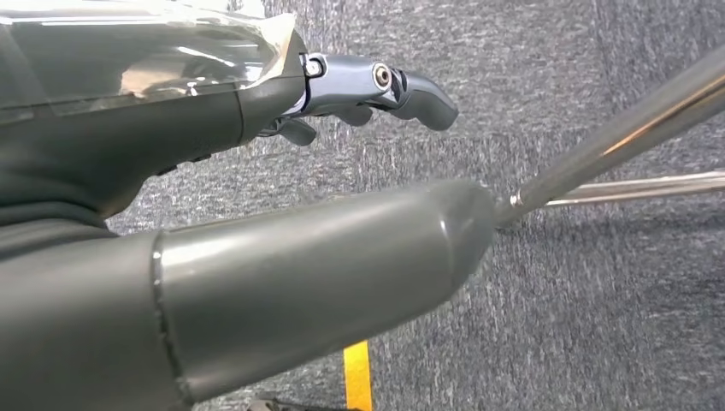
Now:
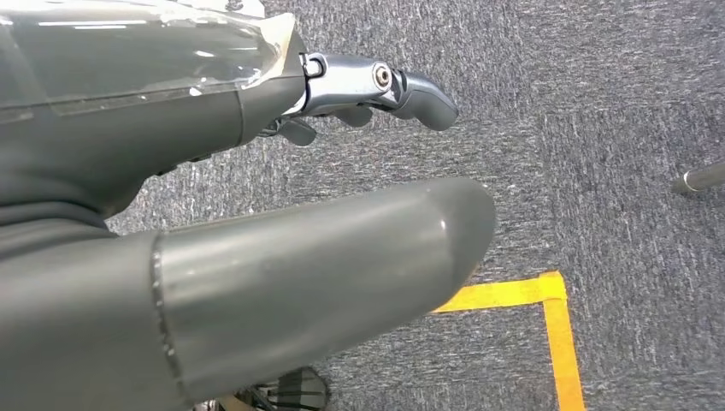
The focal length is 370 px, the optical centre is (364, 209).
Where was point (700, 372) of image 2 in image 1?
out of view
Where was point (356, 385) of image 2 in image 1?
out of view
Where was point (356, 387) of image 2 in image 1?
out of view
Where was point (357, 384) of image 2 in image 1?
out of view
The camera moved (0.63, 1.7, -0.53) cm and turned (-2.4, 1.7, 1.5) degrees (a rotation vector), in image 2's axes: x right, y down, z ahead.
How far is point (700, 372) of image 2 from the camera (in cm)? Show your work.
Same point in image 1: out of view, so can't triangulate
Depth: about 44.5 cm
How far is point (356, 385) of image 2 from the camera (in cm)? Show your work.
Same point in image 1: out of view, so can't triangulate
Depth: about 40.0 cm
